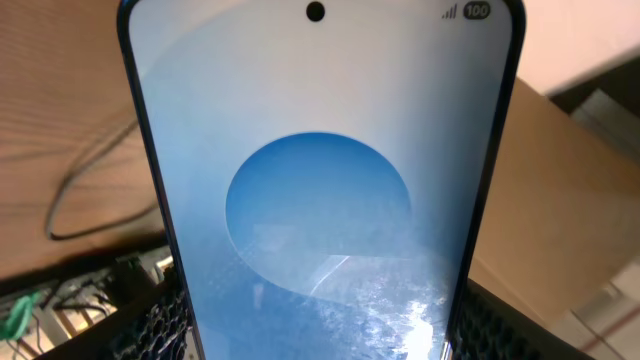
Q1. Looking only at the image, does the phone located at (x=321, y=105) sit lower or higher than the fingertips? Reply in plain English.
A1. In the image, the phone located at (x=321, y=105) appears higher than the fingertips.

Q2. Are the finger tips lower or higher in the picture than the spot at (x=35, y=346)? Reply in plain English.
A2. The finger tips are higher in the picture.

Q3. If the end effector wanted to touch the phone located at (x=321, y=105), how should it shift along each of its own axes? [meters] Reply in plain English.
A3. In gripper coordinates, the offset from the fingertips to the phone is 0.001 meters right, 0.056 meters up and 0.002 meters back.

